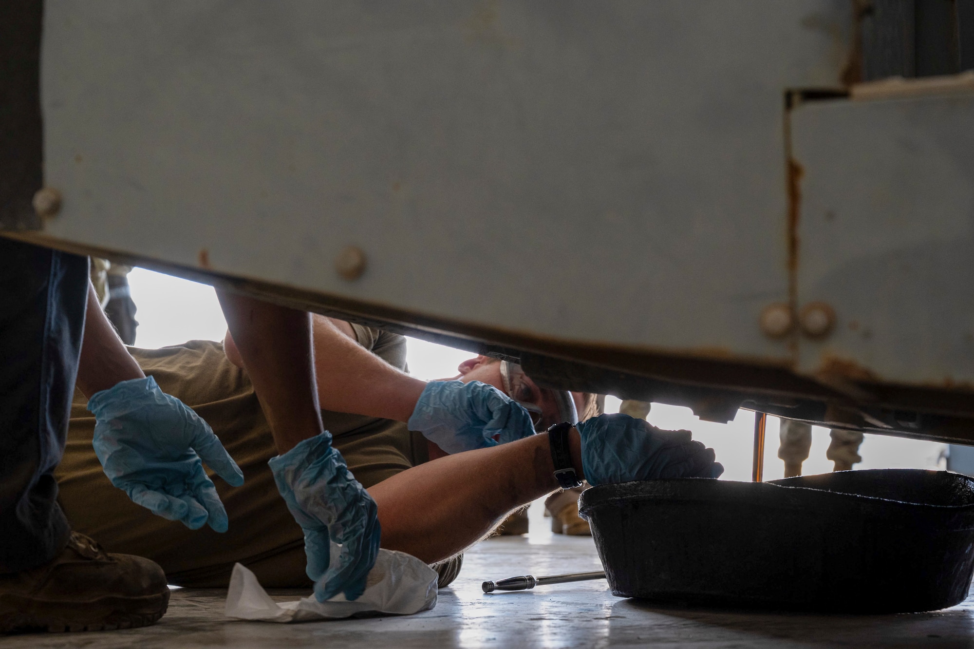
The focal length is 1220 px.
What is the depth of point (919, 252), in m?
0.948
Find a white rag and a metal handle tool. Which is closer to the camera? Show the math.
White rag: pixel (379, 594), depth ≈ 142.1 cm
Metal handle tool: pixel (538, 581), depth ≈ 180.0 cm
Depths: 142.1 < 180.0
Closer: white rag
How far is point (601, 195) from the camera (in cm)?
98.5
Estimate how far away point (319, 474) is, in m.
1.332
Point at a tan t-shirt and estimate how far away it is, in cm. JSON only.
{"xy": [250, 450], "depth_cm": 178.2}
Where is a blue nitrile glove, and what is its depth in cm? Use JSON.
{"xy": [329, 516], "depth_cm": 134.2}
